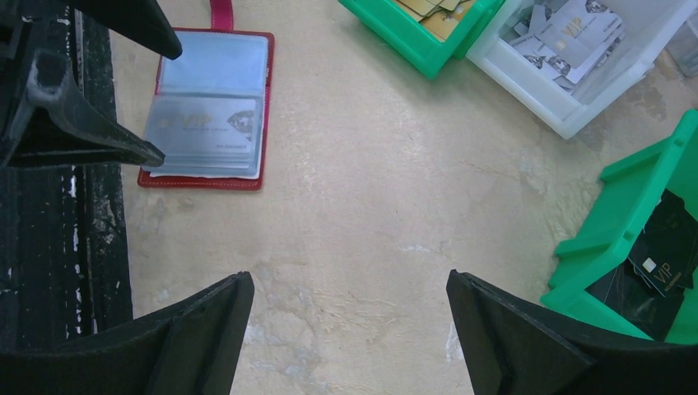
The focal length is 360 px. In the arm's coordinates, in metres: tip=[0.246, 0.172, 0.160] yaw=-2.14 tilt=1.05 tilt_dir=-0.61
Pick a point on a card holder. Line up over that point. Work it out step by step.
Card holder: pixel (216, 80)
Where the gripper would land: (338, 276)
Error right in the picture ≈ -0.113 m
Error up in the picture ≈ 0.173 m
Picture right, in the arm's axes = (cos(yaw), sin(yaw)) = (cos(-2.14), sin(-2.14)) = (-0.539, -0.842)
Picture up, in the arm's axes = (-sin(yaw), cos(yaw)) = (0.842, -0.539)
Move = error right × picture right + error up × picture up = -0.113 × (-0.539, -0.842) + 0.173 × (0.842, -0.539) = (0.207, 0.002) m
Goal = tip + move = (0.246, 0.172) + (0.207, 0.002) = (0.453, 0.174) m
Length of the move = √(0.207² + 0.002²) = 0.207 m
Lined up before the move (within 0.02 m)? 0.207 ≥ 0.02, so no
